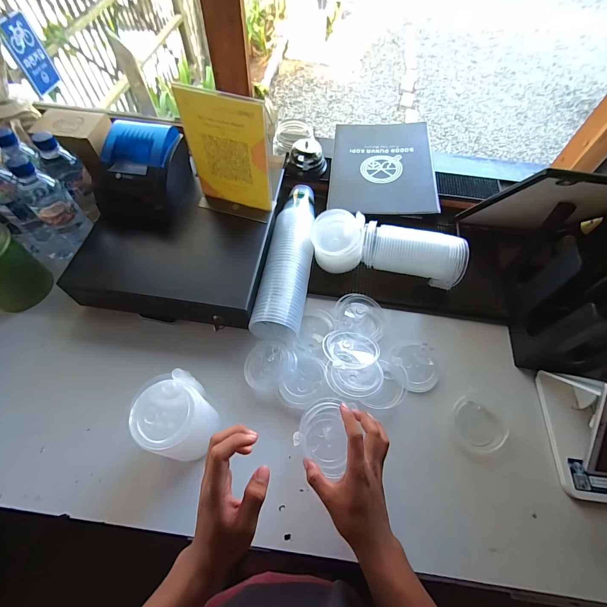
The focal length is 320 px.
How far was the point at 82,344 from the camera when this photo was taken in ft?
1.980

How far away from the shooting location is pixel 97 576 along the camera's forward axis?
1.258m

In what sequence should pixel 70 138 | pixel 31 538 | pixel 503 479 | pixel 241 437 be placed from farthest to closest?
pixel 31 538 > pixel 70 138 > pixel 503 479 > pixel 241 437

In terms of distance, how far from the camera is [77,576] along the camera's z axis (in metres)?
1.225

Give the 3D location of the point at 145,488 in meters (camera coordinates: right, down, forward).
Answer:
(-0.229, 0.268, 0.471)

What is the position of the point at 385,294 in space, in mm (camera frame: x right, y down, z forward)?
(181, -22, 698)

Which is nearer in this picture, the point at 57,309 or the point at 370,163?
the point at 57,309

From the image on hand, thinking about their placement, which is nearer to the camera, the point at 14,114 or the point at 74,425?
the point at 74,425

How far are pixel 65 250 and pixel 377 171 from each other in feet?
2.343

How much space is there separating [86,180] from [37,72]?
56.57 inches

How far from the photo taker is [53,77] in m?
1.573

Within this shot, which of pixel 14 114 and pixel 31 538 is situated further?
pixel 31 538

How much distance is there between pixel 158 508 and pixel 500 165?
1087mm

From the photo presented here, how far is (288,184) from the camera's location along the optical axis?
2.488ft

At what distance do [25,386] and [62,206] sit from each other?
1.045ft

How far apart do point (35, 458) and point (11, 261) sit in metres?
0.327

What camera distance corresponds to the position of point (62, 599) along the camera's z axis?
118.3cm

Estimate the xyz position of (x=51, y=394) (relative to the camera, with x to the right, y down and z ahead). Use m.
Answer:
(-0.431, 0.155, 0.556)

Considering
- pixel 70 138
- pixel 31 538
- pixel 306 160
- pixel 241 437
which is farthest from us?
pixel 31 538

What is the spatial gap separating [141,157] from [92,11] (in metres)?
2.012

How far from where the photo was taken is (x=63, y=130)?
57.0cm

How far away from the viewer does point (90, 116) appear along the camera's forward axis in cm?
60.8

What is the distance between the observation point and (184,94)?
47.8cm
